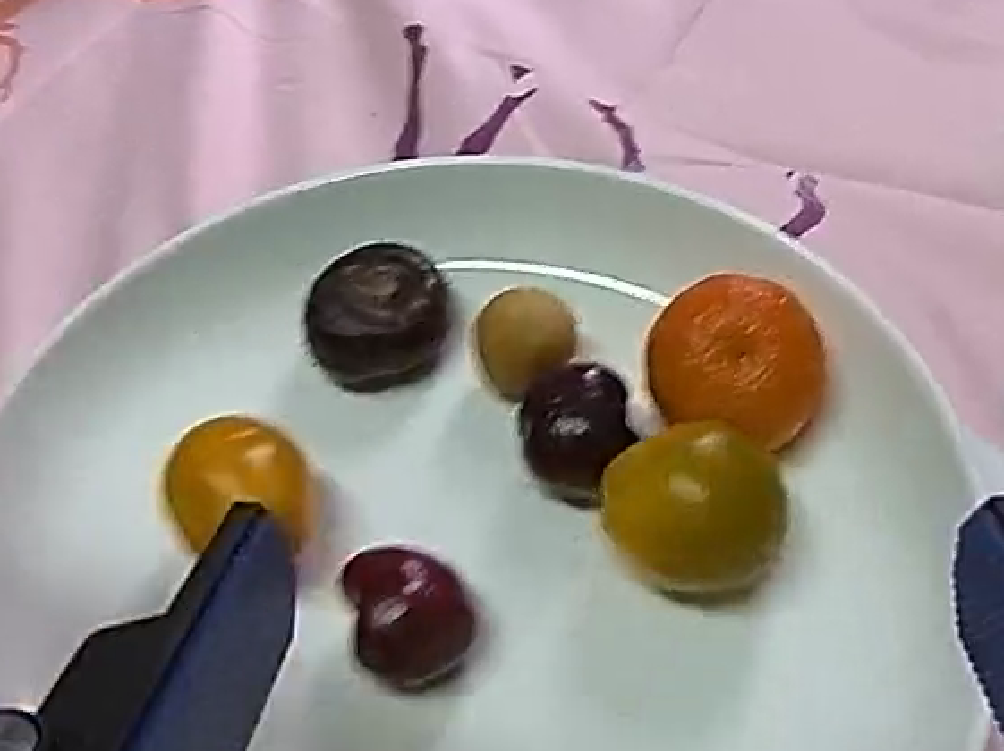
Operator: Identify whichever of the dark red fruit at (412, 601) and the round dark fruit at (373, 303) lies farther from the camera.
Robot: round dark fruit
Operator: Tell me the width of the round dark fruit at (373, 303) in the real world. Give it in centimeters. Digits only.
Robot: 4.0
Operator: Estimate how far the dark red fruit at (412, 601) lies from the round dark fruit at (373, 303) in the physical scene. Give it in centimeters. Digits only.
Robot: 9.3
